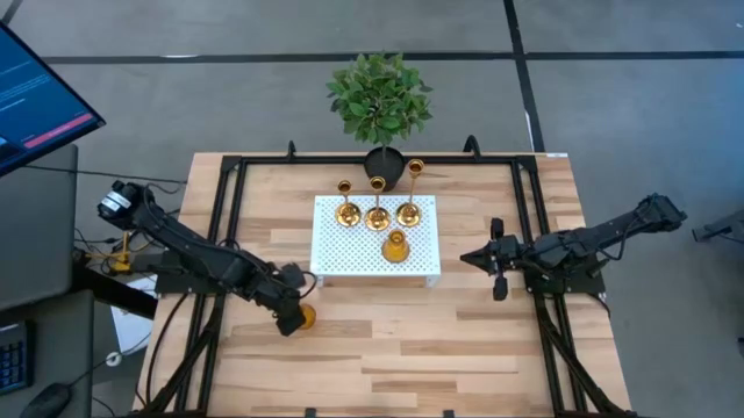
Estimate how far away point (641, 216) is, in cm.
81.0
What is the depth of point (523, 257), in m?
0.824
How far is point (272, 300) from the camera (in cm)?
69.6
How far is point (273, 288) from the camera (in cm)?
69.5
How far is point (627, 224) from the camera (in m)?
0.811
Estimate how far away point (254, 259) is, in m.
0.724
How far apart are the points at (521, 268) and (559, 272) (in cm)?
13.2
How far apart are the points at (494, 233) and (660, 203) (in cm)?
38.5
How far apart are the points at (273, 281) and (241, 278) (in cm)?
6.5
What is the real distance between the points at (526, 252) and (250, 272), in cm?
59.1
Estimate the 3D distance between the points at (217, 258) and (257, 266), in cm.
7.4
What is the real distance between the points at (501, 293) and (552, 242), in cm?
15.1
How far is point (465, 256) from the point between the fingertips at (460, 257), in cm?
1.3
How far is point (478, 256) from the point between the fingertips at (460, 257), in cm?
4.1
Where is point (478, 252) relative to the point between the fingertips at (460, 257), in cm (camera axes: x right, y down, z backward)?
3.7, -1.3, 1.6
